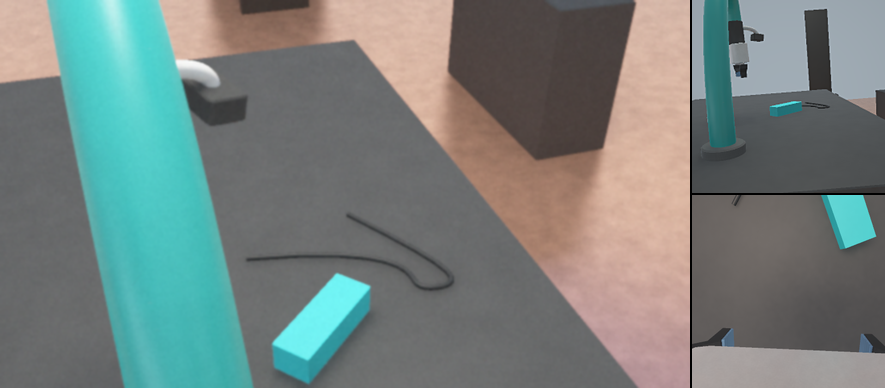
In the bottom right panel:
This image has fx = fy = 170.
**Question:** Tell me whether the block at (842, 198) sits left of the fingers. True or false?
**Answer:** False

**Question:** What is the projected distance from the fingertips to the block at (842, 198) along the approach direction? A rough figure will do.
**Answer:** 11 cm

